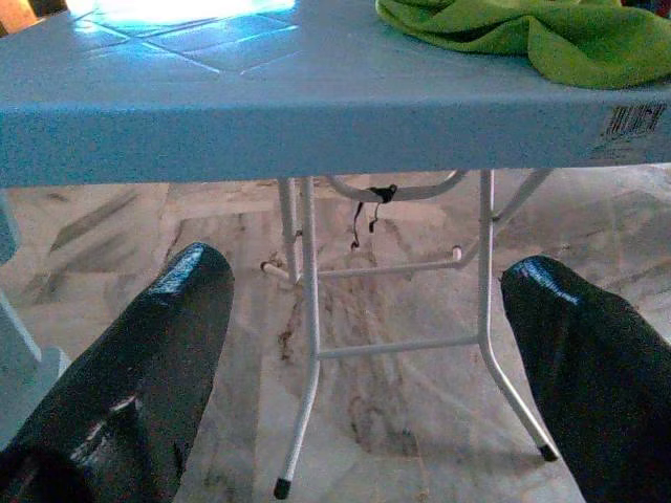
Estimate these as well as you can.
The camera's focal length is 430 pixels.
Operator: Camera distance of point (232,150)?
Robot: 21.1cm
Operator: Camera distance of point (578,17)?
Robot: 23.1cm
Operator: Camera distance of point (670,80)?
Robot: 21.6cm
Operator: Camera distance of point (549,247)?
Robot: 126.2cm
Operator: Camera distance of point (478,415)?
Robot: 86.3cm
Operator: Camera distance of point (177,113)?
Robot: 19.7cm
